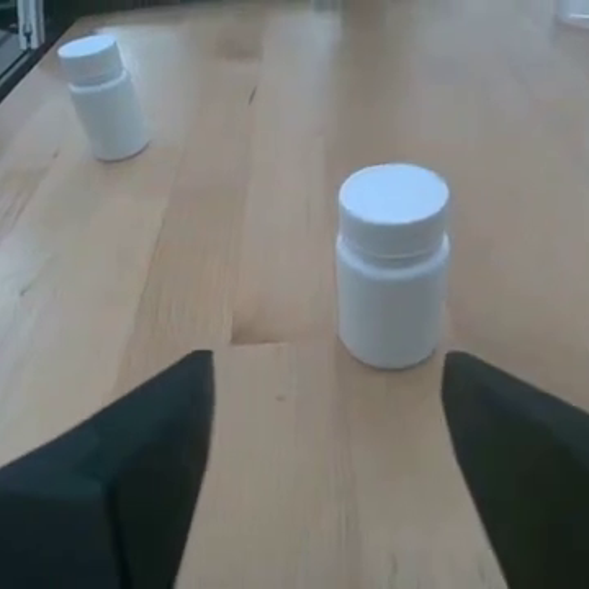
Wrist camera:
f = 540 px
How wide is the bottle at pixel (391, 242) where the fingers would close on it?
38 millimetres.
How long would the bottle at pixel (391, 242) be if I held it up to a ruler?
77 millimetres.
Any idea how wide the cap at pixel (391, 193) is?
34 millimetres.
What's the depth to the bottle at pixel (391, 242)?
173 millimetres.
